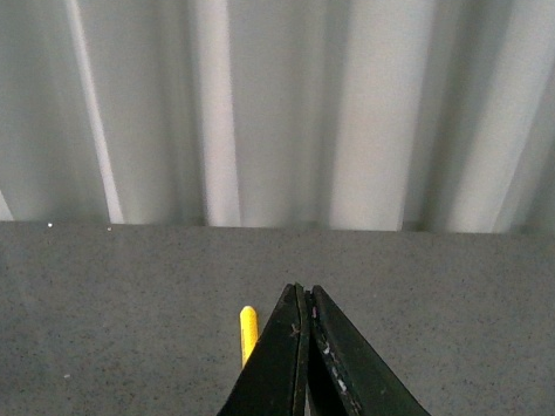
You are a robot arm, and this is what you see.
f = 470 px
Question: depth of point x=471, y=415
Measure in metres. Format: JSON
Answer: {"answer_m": 0.387}

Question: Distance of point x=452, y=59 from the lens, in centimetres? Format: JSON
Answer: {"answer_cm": 52.8}

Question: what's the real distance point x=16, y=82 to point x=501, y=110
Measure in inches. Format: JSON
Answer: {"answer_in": 21.8}

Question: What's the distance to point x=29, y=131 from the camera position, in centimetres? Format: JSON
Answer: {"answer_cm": 56.5}

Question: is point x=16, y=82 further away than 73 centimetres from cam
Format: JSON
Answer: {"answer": false}

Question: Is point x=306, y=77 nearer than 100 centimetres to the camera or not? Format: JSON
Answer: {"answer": true}

